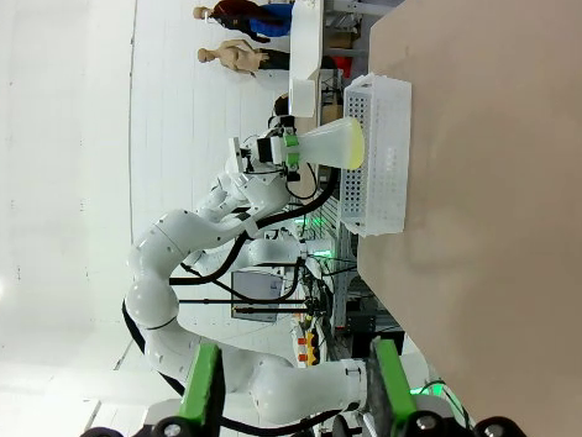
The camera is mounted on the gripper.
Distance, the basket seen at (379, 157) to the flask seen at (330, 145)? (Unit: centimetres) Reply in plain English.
As the crow flies, the basket seen at (379, 157) to the flask seen at (330, 145) is 11.1 centimeters.
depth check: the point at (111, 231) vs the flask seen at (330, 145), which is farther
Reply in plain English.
Between the point at (111, 231) and the flask seen at (330, 145), the more distant from the lens is the point at (111, 231).
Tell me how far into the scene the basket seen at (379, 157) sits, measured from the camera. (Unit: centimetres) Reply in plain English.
The z-distance from the camera to the basket seen at (379, 157) is 76.4 centimeters.
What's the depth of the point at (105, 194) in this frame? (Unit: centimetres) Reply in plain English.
The depth at the point at (105, 194) is 389.3 centimeters.
